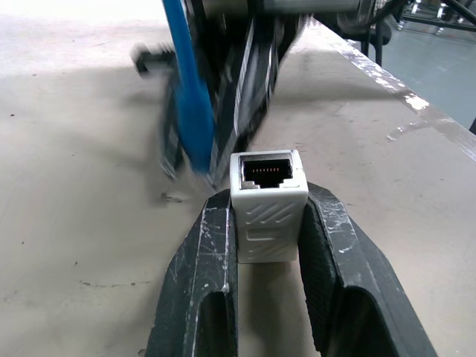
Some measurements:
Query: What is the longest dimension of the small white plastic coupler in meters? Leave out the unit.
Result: 0.035
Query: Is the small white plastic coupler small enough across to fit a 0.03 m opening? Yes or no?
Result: Yes.
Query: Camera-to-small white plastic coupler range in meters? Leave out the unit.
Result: 0.078
